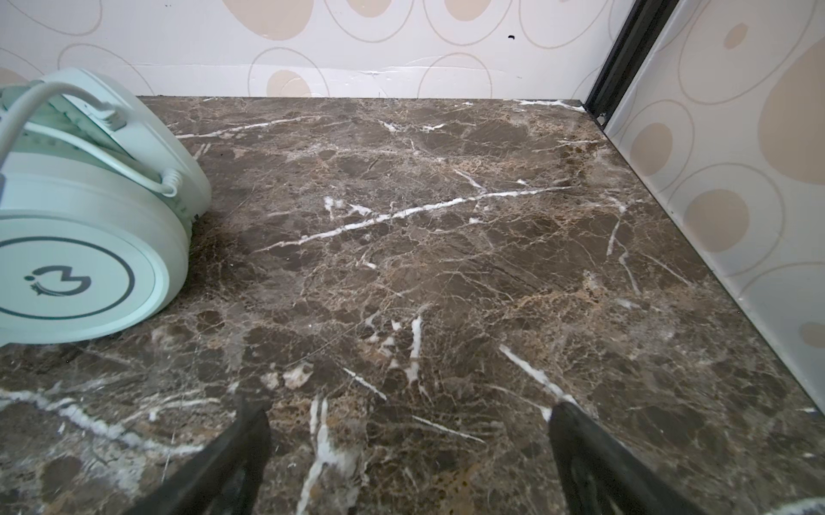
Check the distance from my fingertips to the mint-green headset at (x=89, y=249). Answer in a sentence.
From the fingertips, the distance to the mint-green headset at (x=89, y=249) comes to 16.7 cm.
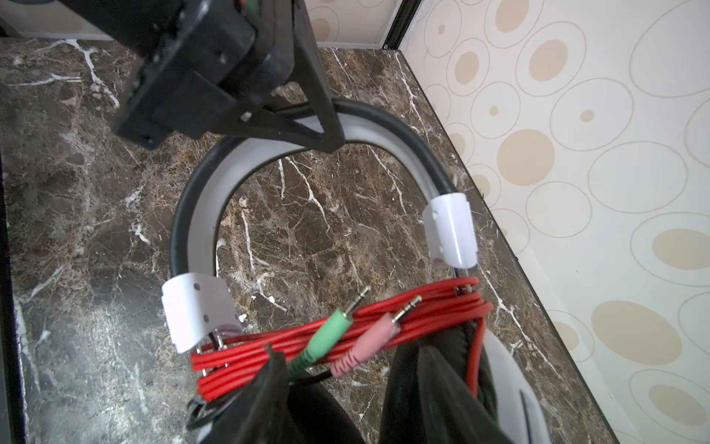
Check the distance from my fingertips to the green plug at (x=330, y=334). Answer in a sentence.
From the fingertips, the distance to the green plug at (x=330, y=334) comes to 1.8 cm.
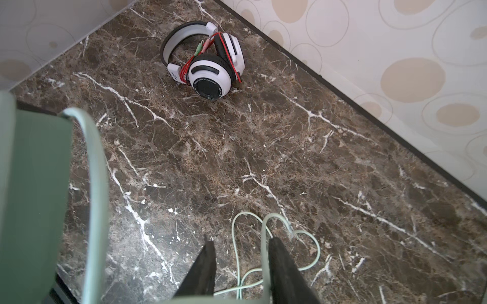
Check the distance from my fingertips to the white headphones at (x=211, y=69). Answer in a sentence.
From the fingertips, the distance to the white headphones at (x=211, y=69) comes to 34.2 cm.
